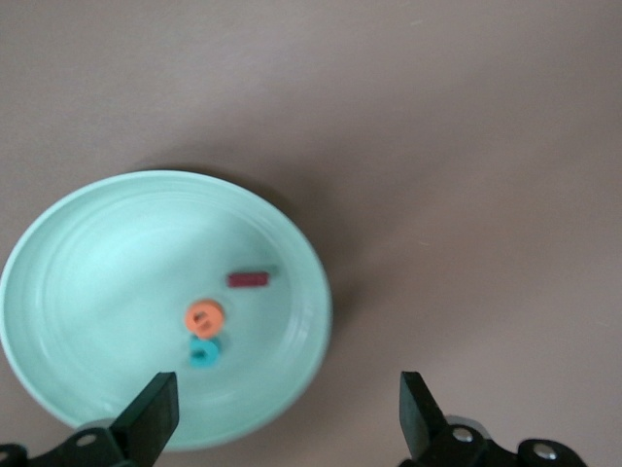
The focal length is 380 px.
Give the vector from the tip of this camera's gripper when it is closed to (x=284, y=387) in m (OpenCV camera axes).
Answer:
(-0.011, 0.046, 0.107)

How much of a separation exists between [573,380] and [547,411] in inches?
1.47

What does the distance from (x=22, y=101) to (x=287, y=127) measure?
0.145 meters

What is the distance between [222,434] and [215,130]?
21.1cm

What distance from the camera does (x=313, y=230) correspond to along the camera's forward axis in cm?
25.6

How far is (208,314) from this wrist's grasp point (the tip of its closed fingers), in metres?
0.104

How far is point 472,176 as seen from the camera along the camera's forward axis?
0.266m

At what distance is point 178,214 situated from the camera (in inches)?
8.99

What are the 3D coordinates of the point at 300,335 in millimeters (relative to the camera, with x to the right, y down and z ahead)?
(-9, 68, 263)

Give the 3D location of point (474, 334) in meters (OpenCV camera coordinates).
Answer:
(0.132, 0.079, 0.308)

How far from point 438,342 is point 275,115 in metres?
0.216

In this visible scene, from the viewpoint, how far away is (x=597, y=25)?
250 mm

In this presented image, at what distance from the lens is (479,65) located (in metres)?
0.243

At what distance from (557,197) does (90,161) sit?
322 mm

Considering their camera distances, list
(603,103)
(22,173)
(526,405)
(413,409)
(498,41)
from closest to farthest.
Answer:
(413,409) < (22,173) < (498,41) < (603,103) < (526,405)

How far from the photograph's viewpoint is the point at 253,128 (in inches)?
9.03

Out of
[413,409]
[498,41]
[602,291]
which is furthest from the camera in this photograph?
[602,291]

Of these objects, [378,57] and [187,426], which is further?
[187,426]

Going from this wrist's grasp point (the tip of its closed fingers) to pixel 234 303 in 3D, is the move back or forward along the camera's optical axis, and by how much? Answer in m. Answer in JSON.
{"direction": "forward", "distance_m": 0.090}

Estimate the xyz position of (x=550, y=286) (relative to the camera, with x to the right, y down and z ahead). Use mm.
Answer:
(195, 40, 308)

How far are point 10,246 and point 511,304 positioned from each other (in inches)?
14.05

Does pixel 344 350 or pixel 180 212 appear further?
pixel 344 350

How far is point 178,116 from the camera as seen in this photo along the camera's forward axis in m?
0.220

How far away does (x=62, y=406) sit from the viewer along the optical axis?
0.779 feet

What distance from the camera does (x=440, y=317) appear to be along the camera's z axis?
0.297 m

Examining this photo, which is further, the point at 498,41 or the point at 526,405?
the point at 526,405

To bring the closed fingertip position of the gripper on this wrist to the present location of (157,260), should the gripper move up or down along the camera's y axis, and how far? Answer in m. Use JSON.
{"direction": "up", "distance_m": 0.048}
